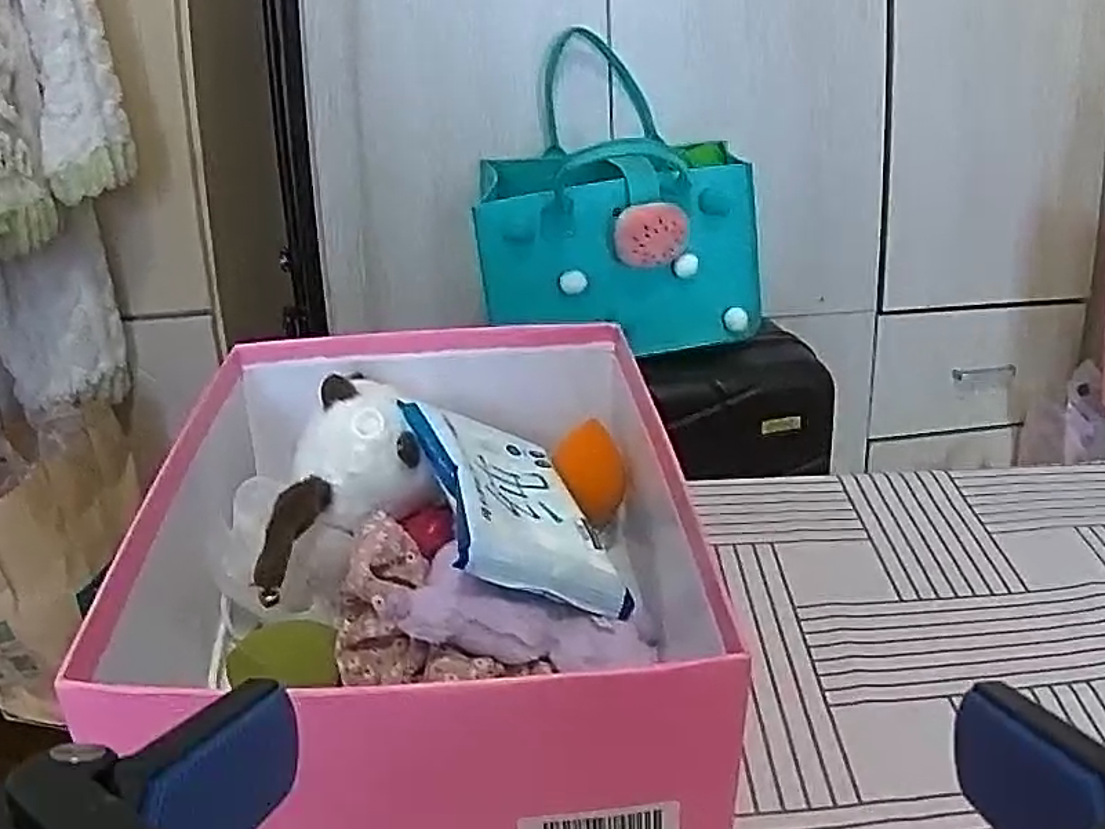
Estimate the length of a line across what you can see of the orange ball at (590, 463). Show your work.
Actual size: about 4.4 cm
Endpoints: (571, 431), (618, 509)
Size in pixels = sqrt((618 - 571)^2 + (509 - 431)^2) = 91 px
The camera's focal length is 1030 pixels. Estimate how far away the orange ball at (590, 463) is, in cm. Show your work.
Distance from the camera = focal length * actual size / size in pixels = 1030 * 4.4 / 91 = 49.8 cm
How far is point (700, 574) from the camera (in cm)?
34.3
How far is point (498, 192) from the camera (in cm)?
109.1
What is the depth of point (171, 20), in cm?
110.8
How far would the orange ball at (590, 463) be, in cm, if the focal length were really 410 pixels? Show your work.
Distance from the camera = focal length * actual size / size in pixels = 410 * 4.4 / 91 = 19.8 cm
